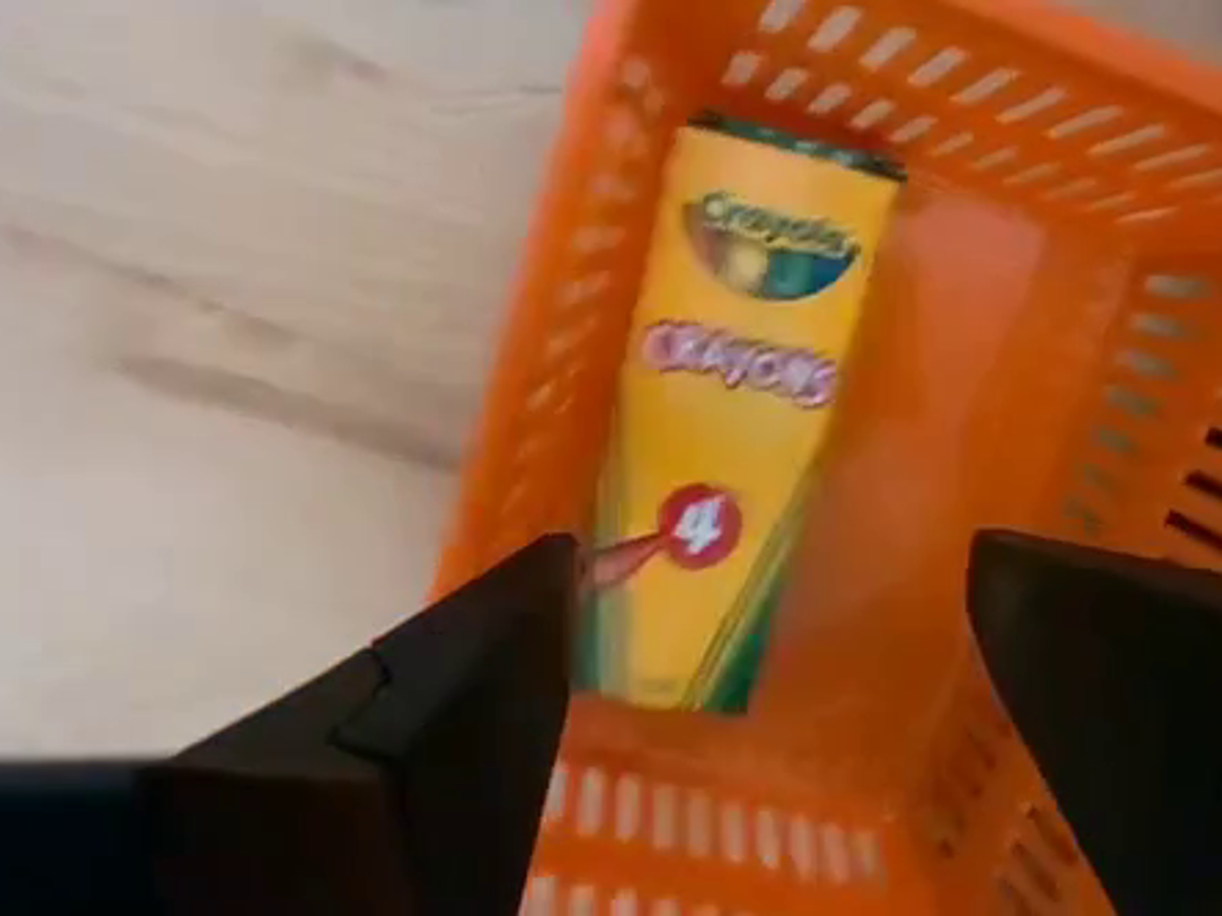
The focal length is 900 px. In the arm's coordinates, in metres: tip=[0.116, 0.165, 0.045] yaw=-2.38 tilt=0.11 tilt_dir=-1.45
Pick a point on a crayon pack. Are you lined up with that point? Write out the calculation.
Crayon pack: at (732, 401)
Where the gripper would land: (753, 483)
Error right in the picture: about -0.003 m
Error up in the picture: about 0.013 m
Picture right, in the arm's axes = (cos(yaw), sin(yaw)) = (cos(-2.38), sin(-2.38)) = (-0.724, -0.690)
Picture up, in the arm's axes = (-sin(yaw), cos(yaw)) = (0.690, -0.724)
Move = error right * picture right + error up * picture up = -0.003 * (-0.724, -0.690) + 0.013 * (0.690, -0.724) = (0.011, -0.007) m
Goal = tip + move = (0.116, 0.165) + (0.011, -0.007) = (0.127, 0.158) m
Distance to move = sqrt(0.011^2 + (-0.007)^2) = 0.013 m
Lined up (within 0.02 m)? 0.013 < 0.02, so yes
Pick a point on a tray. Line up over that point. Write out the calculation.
Tray: at (1118, 288)
Where the gripper would land: (753, 483)
Error right in the picture: about 0.068 m
Error up in the picture: about 0.028 m
Picture right, in the arm's axes = (cos(yaw), sin(yaw)) = (cos(-2.38), sin(-2.38)) = (-0.724, -0.690)
Picture up, in the arm's axes = (-sin(yaw), cos(yaw)) = (0.690, -0.724)
Move = error right * picture right + error up * picture up = 0.068 * (-0.724, -0.690) + 0.028 * (0.690, -0.724) = (-0.030, -0.067) m
Goal = tip + move = (0.116, 0.165) + (-0.030, -0.067) = (0.086, 0.098) m
Distance to move = sqrt((-0.030)^2 + (-0.067)^2) = 0.073 m
Lined up before moving (within 0.02 m)? 0.073 >= 0.02, so no
